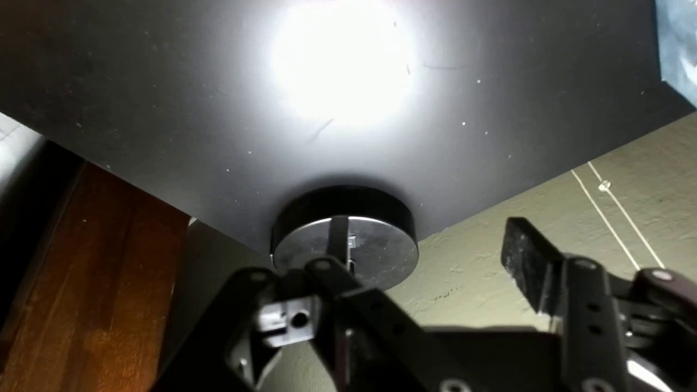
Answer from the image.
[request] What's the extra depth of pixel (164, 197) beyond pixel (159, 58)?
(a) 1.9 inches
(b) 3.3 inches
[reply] b
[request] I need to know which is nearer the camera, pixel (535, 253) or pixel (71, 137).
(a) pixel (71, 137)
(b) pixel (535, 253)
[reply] b
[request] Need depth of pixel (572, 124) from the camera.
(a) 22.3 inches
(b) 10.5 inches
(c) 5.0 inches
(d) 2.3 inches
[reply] b
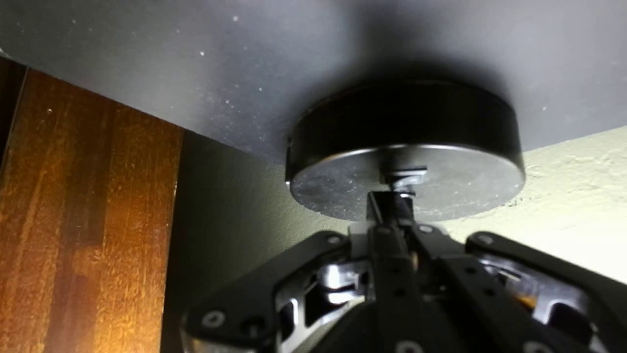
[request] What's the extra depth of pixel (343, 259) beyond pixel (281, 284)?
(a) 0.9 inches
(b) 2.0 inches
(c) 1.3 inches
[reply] a
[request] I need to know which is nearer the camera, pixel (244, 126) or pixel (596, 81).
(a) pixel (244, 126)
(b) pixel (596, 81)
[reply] b
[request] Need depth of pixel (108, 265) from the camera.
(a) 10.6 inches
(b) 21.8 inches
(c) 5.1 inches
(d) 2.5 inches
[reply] a
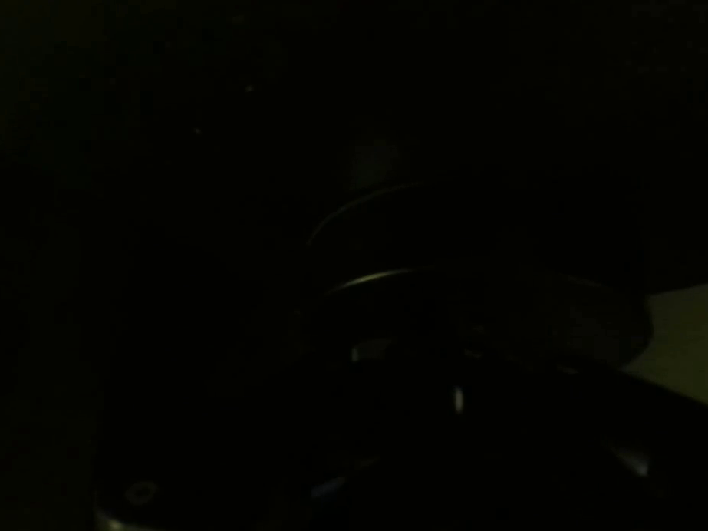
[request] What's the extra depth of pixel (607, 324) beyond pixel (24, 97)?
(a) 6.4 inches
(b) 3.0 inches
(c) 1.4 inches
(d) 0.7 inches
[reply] c
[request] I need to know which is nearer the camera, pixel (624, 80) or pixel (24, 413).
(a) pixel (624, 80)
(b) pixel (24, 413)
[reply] a
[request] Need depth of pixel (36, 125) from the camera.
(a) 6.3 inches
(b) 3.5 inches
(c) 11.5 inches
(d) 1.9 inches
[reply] a
